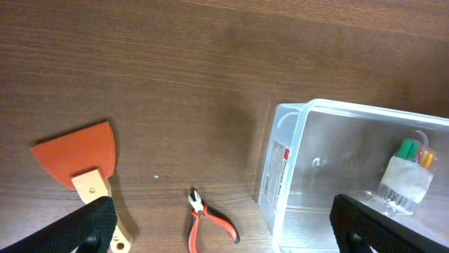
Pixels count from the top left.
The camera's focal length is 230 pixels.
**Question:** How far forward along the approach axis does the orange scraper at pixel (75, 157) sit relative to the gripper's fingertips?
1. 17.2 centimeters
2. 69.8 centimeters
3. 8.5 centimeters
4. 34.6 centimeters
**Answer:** 1.

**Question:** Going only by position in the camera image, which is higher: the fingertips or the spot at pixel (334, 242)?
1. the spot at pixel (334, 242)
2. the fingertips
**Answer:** 2.

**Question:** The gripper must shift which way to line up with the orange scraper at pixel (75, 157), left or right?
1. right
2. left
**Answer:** 2.

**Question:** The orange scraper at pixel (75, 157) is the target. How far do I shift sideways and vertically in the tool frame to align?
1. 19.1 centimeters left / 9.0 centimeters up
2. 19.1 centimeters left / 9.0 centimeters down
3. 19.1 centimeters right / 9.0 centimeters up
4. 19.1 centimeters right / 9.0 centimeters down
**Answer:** 2.

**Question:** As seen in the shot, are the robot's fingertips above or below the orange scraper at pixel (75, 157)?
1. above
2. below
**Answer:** 2.

